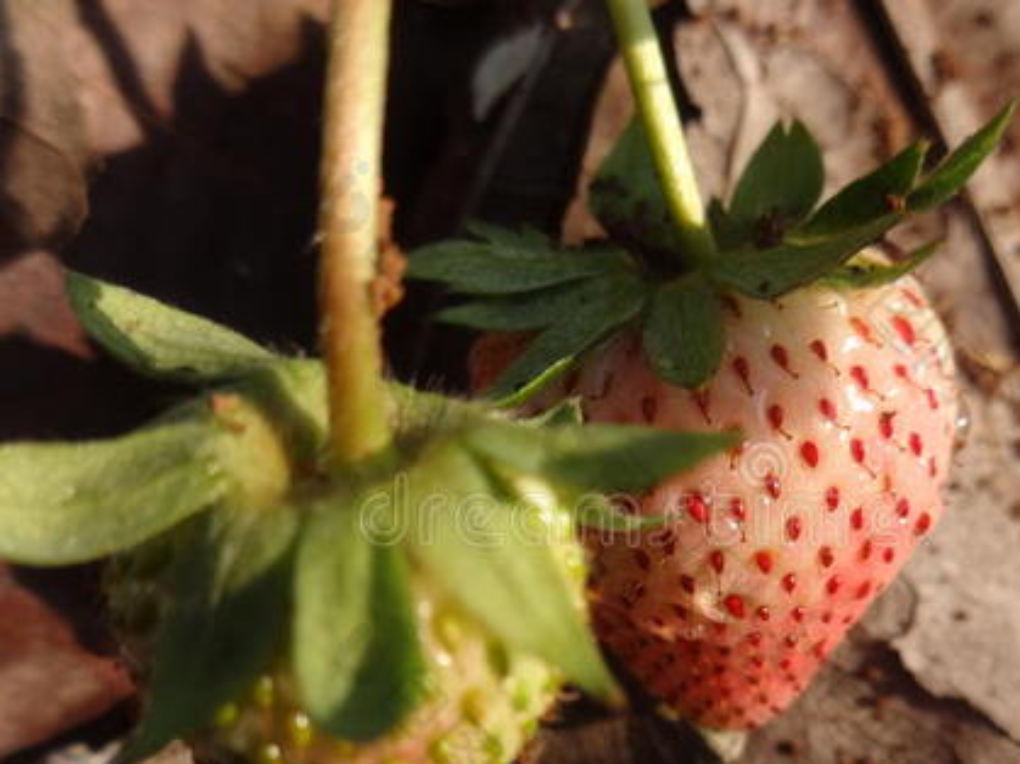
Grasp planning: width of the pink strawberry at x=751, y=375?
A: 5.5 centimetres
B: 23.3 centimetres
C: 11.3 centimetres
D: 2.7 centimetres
D
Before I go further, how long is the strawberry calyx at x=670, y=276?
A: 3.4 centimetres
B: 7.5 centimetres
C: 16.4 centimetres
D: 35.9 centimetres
A
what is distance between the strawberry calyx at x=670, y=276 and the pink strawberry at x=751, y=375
0.9 centimetres.
